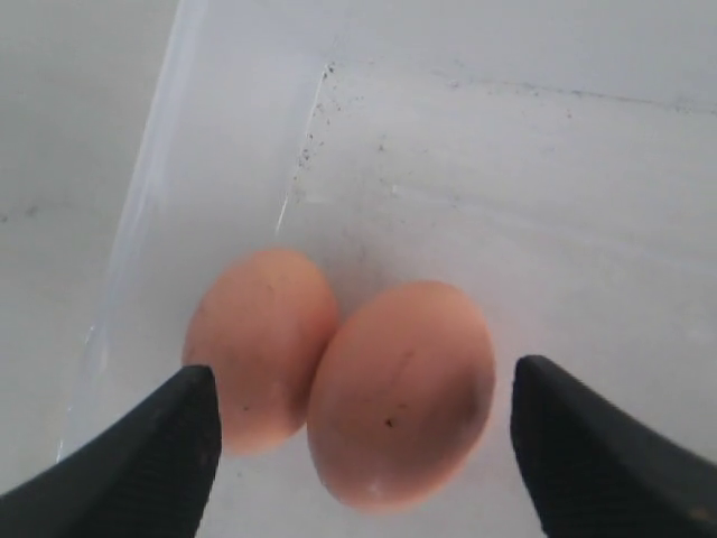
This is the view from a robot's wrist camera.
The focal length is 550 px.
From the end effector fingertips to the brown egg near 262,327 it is 3.4 centimeters.
